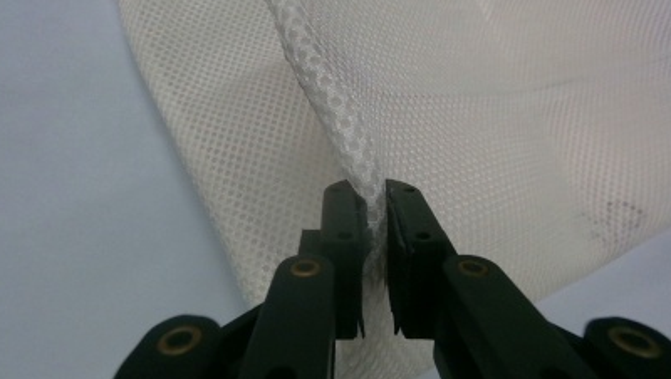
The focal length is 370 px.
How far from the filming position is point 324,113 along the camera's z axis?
116mm

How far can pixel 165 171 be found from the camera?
18.4 centimetres

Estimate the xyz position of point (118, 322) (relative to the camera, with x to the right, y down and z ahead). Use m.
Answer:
(-0.096, 0.059, 0.159)

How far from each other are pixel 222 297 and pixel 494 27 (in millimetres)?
248

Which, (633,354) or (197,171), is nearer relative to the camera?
(633,354)

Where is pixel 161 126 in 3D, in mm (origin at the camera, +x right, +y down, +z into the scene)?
(-91, -33, 191)

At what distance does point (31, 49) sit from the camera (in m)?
0.19

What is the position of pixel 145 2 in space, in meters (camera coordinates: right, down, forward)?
(-0.110, -0.108, 0.208)

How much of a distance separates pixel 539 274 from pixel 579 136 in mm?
99

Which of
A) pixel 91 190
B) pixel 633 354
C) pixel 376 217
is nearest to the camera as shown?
pixel 633 354

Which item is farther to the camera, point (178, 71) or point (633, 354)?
point (178, 71)

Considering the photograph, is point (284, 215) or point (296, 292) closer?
point (296, 292)

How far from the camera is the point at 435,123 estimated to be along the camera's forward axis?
0.21 meters

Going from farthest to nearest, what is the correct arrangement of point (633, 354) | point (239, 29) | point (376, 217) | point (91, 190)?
point (239, 29)
point (91, 190)
point (376, 217)
point (633, 354)

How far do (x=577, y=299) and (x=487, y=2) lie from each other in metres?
0.21

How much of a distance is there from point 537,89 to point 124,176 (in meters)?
0.26

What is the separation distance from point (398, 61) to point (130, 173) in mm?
164

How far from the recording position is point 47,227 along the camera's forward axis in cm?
16.5

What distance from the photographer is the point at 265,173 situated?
188mm

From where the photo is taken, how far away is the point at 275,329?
6.0 cm

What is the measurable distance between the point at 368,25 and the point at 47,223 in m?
0.20

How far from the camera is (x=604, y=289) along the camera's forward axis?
0.22m

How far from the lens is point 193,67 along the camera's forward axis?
0.675ft
